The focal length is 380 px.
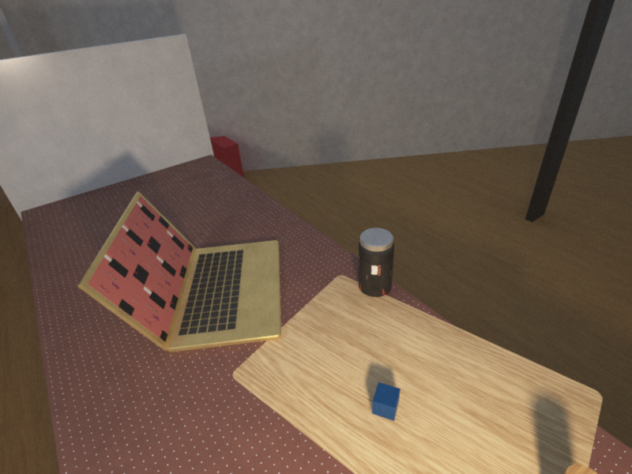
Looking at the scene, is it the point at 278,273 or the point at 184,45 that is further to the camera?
the point at 184,45

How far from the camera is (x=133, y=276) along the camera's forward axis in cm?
72.6

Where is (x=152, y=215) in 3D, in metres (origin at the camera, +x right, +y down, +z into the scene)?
(-0.379, -0.051, 0.878)

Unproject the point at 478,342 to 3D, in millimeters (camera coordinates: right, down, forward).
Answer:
(299, 194, 696)

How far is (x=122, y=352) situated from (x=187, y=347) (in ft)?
0.431

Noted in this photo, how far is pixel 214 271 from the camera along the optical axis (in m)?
0.897

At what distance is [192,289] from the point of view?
2.783 ft

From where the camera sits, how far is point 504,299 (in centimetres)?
182.7

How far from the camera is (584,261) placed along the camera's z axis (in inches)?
79.37

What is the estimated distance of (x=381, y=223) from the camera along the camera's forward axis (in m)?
2.442

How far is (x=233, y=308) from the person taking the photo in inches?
31.12

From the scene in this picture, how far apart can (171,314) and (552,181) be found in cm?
230.4

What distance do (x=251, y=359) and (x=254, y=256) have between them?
299 millimetres

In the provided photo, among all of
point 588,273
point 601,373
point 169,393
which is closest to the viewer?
point 169,393

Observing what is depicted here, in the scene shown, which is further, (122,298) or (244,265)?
(244,265)

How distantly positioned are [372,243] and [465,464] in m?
0.382

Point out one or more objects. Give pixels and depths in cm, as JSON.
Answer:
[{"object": "jar", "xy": [375, 261], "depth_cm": 74.7}, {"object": "laptop", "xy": [186, 284], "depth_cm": 86.3}, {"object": "block", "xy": [385, 401], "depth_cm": 57.4}]

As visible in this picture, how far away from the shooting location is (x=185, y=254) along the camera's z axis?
92.0 cm
